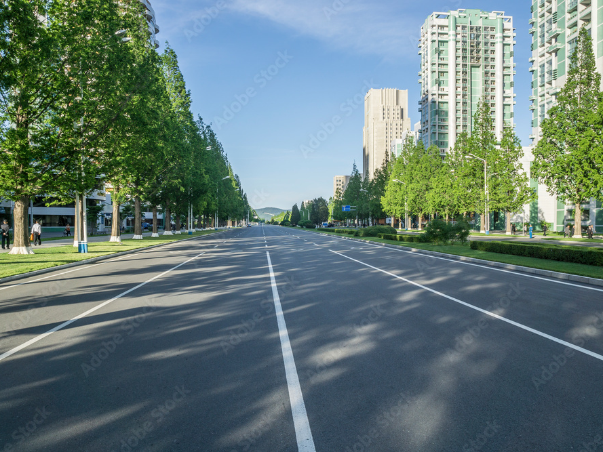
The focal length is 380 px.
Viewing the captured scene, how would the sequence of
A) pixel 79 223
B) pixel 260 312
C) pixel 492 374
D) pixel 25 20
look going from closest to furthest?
pixel 492 374, pixel 260 312, pixel 25 20, pixel 79 223

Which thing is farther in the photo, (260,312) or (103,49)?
(103,49)

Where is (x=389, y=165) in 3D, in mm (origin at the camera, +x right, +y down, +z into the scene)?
(18088, -12425, 78159)

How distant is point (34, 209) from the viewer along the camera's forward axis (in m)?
61.1

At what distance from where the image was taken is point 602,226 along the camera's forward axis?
42524mm

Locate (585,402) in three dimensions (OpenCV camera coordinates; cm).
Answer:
(275, 172, 374)

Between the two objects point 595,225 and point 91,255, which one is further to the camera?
point 595,225

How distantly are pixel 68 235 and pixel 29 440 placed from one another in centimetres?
5136

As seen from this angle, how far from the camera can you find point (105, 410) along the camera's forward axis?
350 centimetres

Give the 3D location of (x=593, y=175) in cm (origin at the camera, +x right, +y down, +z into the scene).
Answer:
(2381, -415, 3140)

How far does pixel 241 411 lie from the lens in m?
3.48

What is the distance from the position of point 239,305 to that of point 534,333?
5.28m

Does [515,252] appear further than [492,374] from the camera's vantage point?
Yes

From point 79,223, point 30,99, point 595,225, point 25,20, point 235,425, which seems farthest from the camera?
point 595,225

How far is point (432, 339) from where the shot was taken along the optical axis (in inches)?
224

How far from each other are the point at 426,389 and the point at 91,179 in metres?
20.2

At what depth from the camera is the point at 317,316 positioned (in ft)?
23.0

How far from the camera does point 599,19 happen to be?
1748 inches

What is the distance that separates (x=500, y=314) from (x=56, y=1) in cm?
2219

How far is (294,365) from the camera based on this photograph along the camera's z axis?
181 inches

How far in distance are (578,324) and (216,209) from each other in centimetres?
7365

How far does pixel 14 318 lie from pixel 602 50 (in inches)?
2306

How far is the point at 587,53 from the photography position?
36.6m
